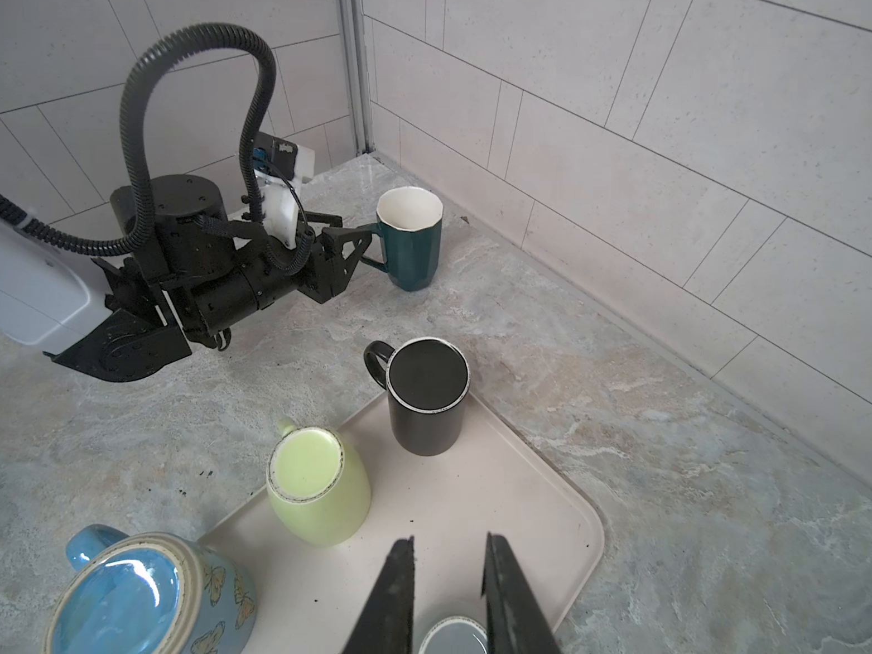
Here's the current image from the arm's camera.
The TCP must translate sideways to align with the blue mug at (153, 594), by eighteen centimetres to the left.
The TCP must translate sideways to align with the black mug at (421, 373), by two centimetres to the left.
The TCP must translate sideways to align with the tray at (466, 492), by two centimetres to the right.
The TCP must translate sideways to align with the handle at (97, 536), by twenty-four centimetres to the left.
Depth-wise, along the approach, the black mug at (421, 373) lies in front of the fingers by twenty-four centimetres.
